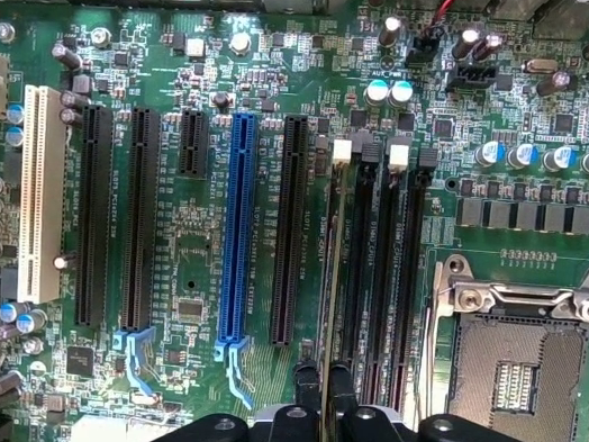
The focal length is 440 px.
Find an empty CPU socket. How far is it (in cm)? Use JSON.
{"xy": [517, 372], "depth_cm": 17.6}
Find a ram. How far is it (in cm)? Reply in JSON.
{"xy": [326, 305], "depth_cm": 18.1}
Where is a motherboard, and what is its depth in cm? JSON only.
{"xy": [198, 261], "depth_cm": 18.5}
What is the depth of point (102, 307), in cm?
18.8
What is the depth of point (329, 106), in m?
0.18
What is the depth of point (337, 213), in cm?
17.7
